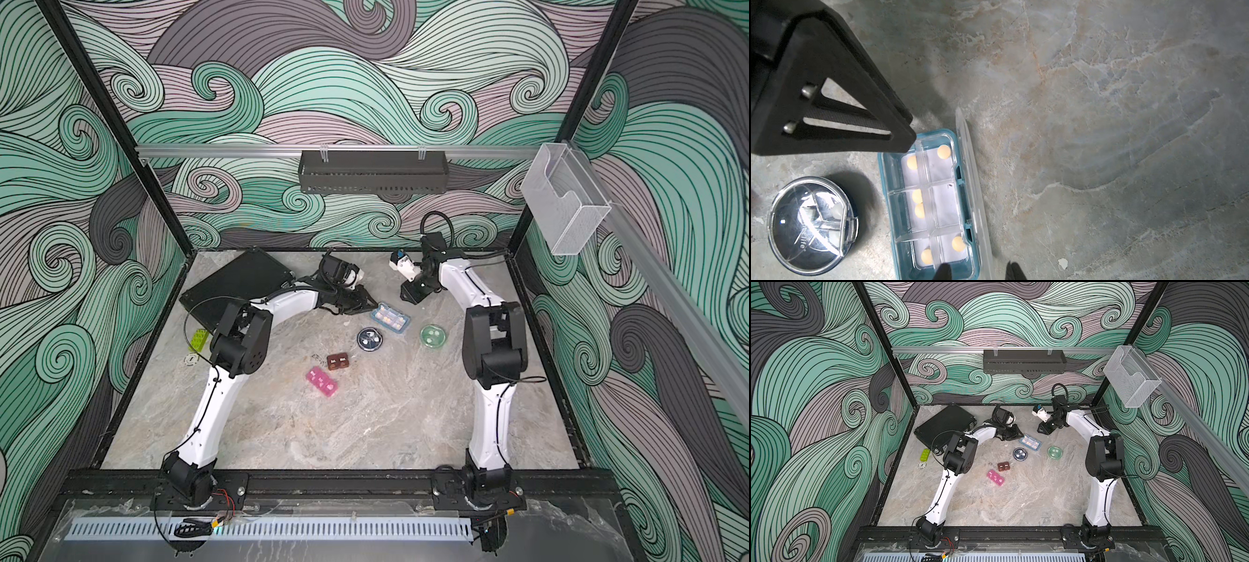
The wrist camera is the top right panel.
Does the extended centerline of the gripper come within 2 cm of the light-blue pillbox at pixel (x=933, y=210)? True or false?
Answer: False
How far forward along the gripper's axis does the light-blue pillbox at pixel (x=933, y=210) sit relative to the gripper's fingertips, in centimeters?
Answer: 8.6 cm
